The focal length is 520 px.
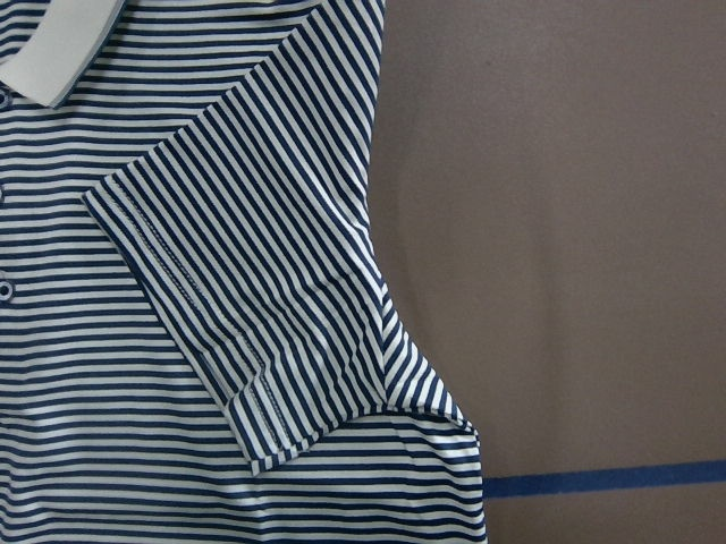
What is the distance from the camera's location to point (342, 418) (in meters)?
0.25

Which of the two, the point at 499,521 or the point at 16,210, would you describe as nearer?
the point at 499,521

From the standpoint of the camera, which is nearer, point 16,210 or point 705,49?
point 705,49

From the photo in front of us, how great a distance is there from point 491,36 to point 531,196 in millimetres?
81

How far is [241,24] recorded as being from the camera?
0.26 m

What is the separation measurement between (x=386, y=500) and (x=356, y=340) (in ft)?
0.25

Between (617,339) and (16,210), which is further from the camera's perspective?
(16,210)

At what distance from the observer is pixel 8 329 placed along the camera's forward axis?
0.27 m

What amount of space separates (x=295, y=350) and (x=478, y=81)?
15.8 cm

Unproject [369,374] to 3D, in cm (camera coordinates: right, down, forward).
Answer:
(0.2, 4.9, 24.4)

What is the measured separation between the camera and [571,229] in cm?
25.0

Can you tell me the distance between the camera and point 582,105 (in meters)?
0.25

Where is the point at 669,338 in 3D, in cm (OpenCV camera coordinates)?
(14.2, 3.2, 24.4)

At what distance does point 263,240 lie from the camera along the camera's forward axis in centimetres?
25.6

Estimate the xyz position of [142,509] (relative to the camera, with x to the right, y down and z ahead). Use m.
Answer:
(-0.108, 0.117, 0.256)

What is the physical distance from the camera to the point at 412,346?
24.8 centimetres

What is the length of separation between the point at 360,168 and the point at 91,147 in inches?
5.52

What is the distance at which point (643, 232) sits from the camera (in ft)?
0.81

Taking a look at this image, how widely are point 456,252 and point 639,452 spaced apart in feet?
0.41

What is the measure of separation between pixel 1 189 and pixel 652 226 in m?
0.32

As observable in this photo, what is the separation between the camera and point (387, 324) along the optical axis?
243mm
